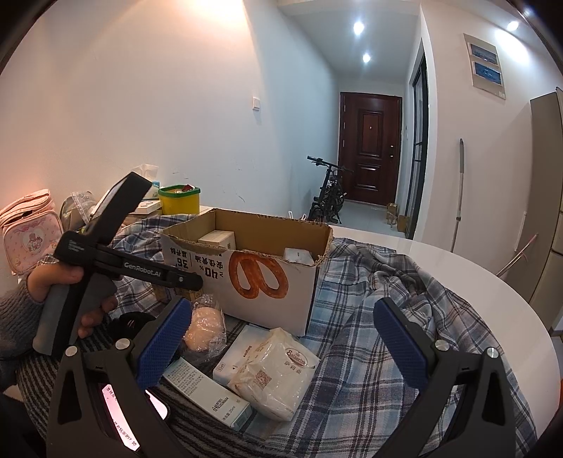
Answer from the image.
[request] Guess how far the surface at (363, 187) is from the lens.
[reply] Around 385.2 centimetres.
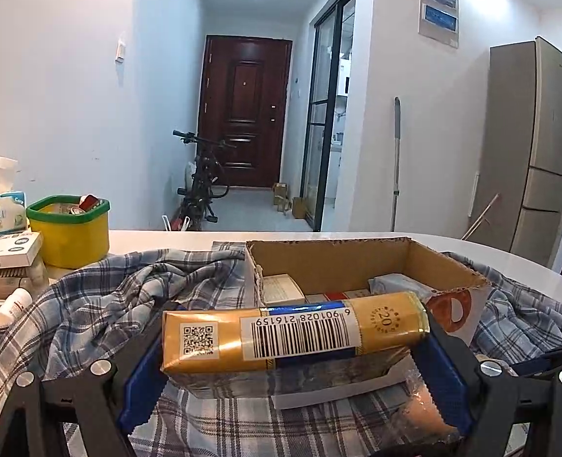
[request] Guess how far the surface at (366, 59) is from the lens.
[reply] Around 147.2 centimetres.
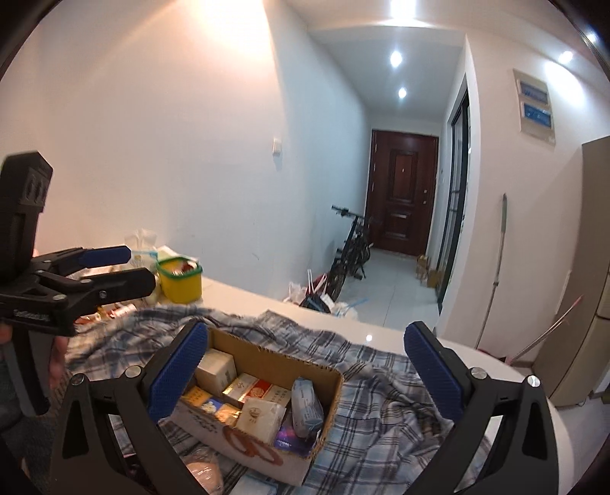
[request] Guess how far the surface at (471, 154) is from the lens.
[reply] Around 120.9 centimetres.
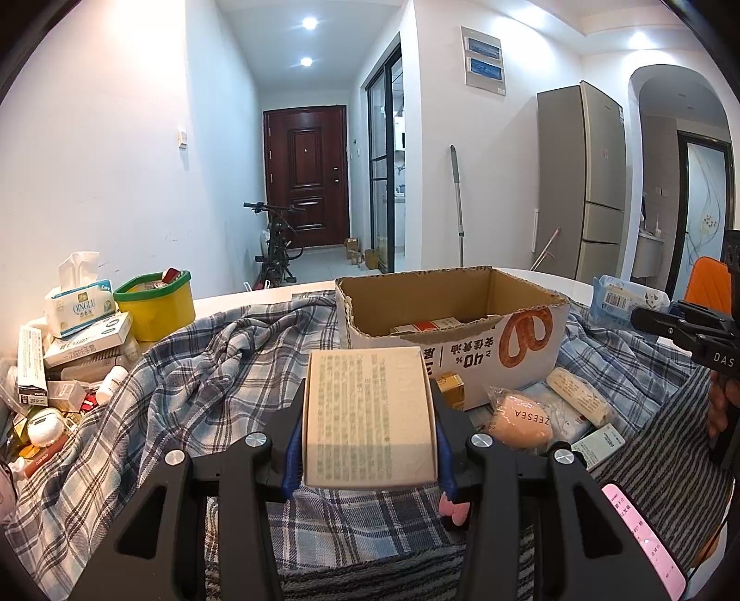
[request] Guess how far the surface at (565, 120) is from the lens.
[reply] Around 118.3 centimetres.
